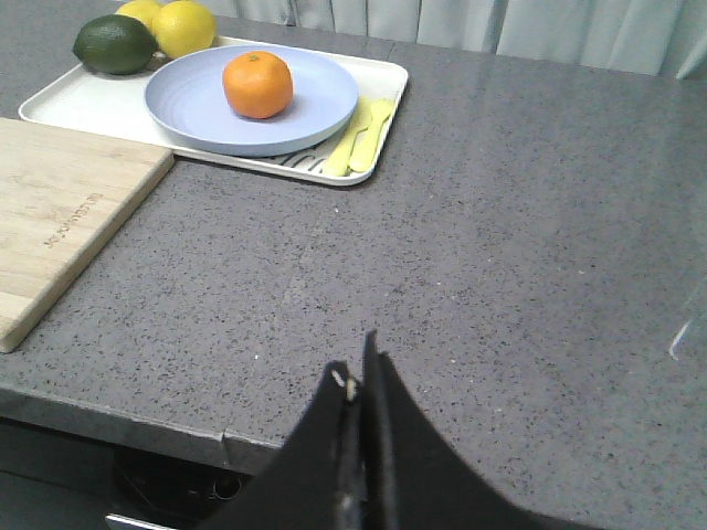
Question: To grasp the orange at x=256, y=84, what opening width is needed?
A) 71 mm B) 33 mm
Answer: A

Question: Straight-line distance, the pale lavender-blue plate at x=322, y=105 to the cream-white tray at x=77, y=105?
A) 173 mm B) 266 mm
Answer: B

Question: What distance separates the orange at x=256, y=84 from the camera?
A) 379 mm B) 791 mm C) 547 mm D) 1144 mm
Answer: C

Question: Tell me the distance between the camera and the pale lavender-blue plate at x=322, y=105.
A) 2834 mm B) 285 mm C) 612 mm D) 1317 mm
Answer: C

